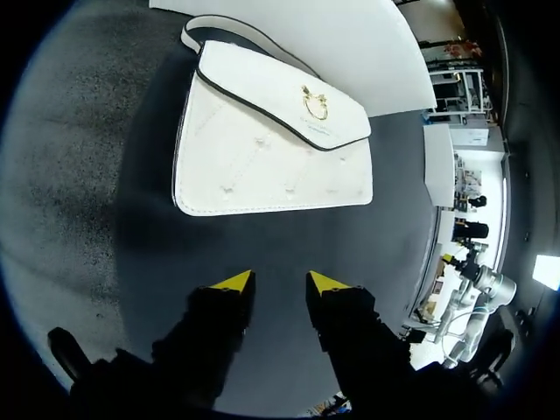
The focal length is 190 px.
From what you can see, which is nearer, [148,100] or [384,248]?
[148,100]

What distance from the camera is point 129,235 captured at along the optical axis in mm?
120

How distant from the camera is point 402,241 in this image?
1.523ft

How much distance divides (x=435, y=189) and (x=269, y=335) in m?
0.820

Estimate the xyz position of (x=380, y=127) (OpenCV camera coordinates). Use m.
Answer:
(0.216, -0.175, 0.329)

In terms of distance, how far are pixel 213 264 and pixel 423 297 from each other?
2.004 m

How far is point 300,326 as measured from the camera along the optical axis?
0.247 metres

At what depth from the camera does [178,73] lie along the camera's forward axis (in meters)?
0.123

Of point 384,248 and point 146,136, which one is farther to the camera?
point 384,248

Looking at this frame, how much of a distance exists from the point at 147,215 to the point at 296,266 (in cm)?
17.8

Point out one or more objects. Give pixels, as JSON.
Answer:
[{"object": "gold clasp", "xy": [322, 111]}]

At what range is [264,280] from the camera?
20.1 cm

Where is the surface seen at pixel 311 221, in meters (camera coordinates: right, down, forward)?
(0.041, 0.017, 0.233)

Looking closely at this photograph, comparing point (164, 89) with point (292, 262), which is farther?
point (292, 262)

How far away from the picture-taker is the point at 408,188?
458mm

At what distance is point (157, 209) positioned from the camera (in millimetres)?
134

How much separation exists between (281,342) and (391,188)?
38.8 centimetres

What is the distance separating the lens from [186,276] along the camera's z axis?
0.497 ft
